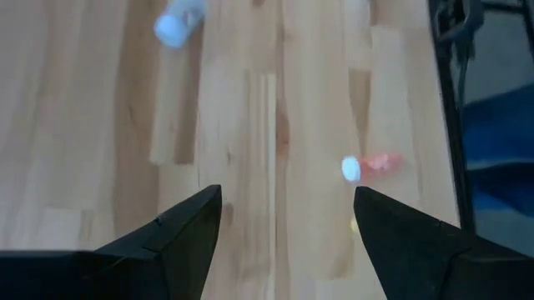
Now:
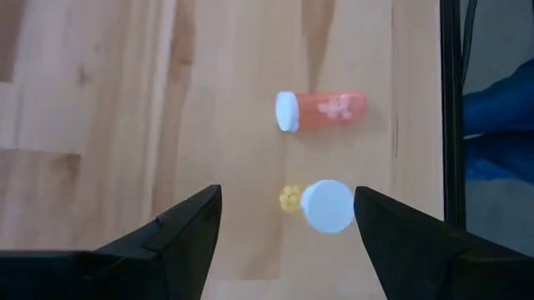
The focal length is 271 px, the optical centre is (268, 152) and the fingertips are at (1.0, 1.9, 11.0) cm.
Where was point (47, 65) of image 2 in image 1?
[210, 152]
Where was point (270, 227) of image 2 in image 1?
[346, 242]
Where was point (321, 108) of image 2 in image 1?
[370, 165]
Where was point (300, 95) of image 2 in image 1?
[358, 157]
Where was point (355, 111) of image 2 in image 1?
[393, 164]
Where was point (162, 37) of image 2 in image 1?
[270, 128]
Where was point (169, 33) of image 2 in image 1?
[274, 124]
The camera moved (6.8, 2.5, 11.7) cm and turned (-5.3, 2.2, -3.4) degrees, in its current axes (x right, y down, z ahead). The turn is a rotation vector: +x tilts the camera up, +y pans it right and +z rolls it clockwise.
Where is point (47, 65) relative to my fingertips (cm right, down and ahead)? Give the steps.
In image 1: (210, 152)
Lens distortion: small
With the camera's turn undone = (210, 152) rotated by (5.3, -2.2, 3.4) degrees = (200, 123)
Shift in x = 200 - 47 = 153 px
Pixels from centre = 200 - 268 = -68 px
Depth = (focal length × move right - pixels from centre × move ahead) / shift = (271 × 6.8 - (-68) × 11.7) / 153 = (1842.8 - (-795.6)) / 153 = 2638.4 / 153 = 17.2 cm
Right of the camera ≈ -14.2 cm
Down from the camera ≈ -5.6 cm
Offset = (right, down, depth) - fingertips = (-14.2, -5.6, 17.2) - (1.0, 1.9, 11.0) = (-15.2, -7.5, 6.2) cm
Would closing now pinch that exact spot? no
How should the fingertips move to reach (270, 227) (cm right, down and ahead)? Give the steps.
In image 1: (346, 242)
Lens distortion: small
With the camera's turn undone = (346, 242) rotated by (5.3, -2.2, 3.4) degrees = (328, 218)
Shift in x = 328 - 270 = 58 px
Pixels from centre = 328 - 268 = 60 px
Depth = (focal length × move right - pixels from centre × move ahead) / shift = (271 × 6.8 - 60 × 11.7) / 58 = (1842.8 - 702) / 58 = 1140.8 / 58 = 19.7 cm
Right of the camera = (x - centre x) × depth / focal length = (270 - 268) × 19.7 / 271 = 0.1 cm
Down from the camera = (y - centre y) × depth / focal length = (227 - 152) × 19.7 / 271 = 5.5 cm
Offset = (right, down, depth) - fingertips = (0.1, 5.5, 19.7) - (1.0, 1.9, 11.0) = (-0.9, 3.6, 8.7) cm
Would closing now pinch that exact spot? no
